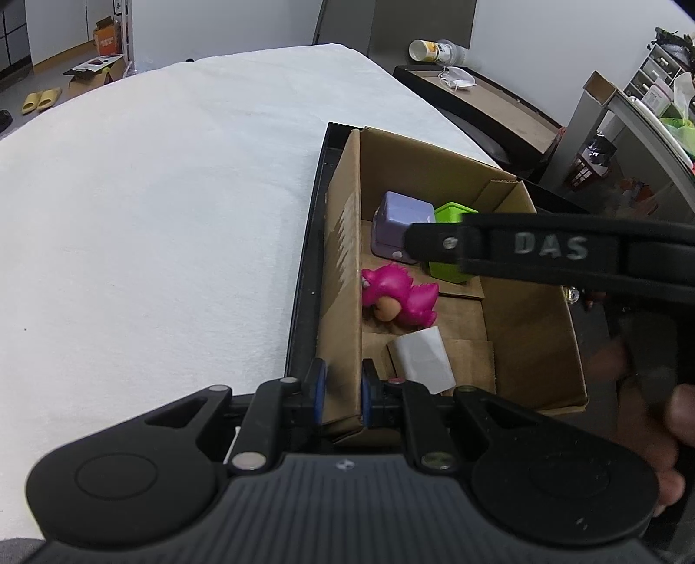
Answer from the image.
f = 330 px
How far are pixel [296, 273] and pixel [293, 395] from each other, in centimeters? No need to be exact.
That's roughly 17 cm.
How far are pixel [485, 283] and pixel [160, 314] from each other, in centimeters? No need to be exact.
That's roughly 27 cm.
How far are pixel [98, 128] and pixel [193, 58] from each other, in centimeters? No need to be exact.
That's roughly 120 cm.
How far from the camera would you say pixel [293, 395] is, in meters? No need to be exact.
Somewhere near 0.10 m.
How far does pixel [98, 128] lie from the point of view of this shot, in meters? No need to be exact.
Close to 0.30 m.
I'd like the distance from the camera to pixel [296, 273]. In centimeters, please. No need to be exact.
26 cm, roughly.
